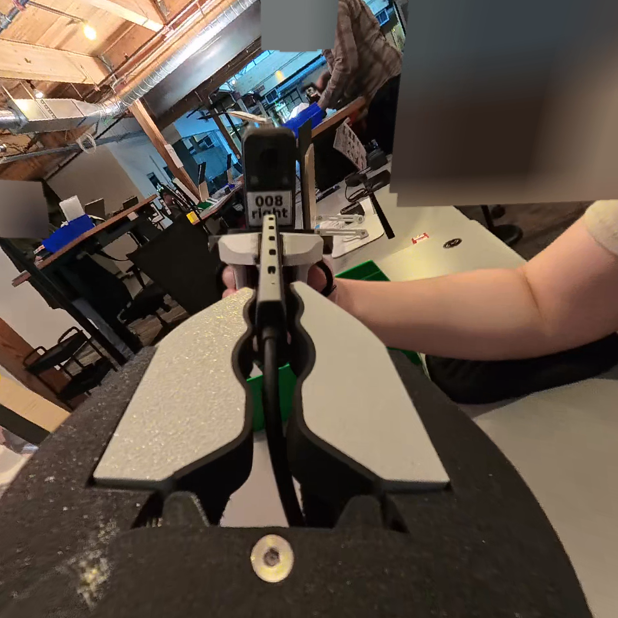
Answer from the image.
Q1. Tell which is farther away: pixel x=160, y=243 or the hub at x=270, y=266. Format: JSON
A1. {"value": "pixel x=160, y=243"}

Q2. Camera-to-pixel x=202, y=355 range (meters)? Format: JSON
A2. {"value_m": 0.09}

Q3. What is the distance between the camera and pixel x=101, y=236 (meters)? Format: JSON
A3. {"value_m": 2.32}

Q4. Which lies at the greater depth: pixel x=123, y=308 or pixel x=173, y=280? Format: JSON
A4. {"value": "pixel x=123, y=308"}

Q5. Checking: how far is pixel x=382, y=132 from my camera right now (meters)? Format: JSON
A5. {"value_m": 2.08}

Q6. distance camera pixel x=589, y=361
[meters] Format: JSON
A6. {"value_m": 0.38}

